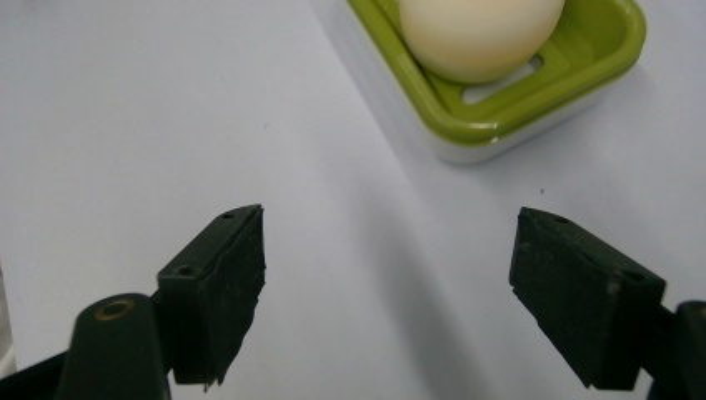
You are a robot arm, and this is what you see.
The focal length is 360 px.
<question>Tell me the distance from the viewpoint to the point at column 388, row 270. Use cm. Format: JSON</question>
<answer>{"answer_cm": 16.0}</answer>
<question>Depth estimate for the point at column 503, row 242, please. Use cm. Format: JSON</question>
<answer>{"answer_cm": 15.5}</answer>
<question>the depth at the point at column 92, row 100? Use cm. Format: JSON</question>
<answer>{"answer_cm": 21.0}</answer>
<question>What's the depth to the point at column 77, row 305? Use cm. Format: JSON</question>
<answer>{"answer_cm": 18.0}</answer>
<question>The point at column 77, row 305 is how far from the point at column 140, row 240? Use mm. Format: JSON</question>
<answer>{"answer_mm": 44}</answer>
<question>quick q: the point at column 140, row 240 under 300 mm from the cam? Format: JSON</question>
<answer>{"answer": true}</answer>
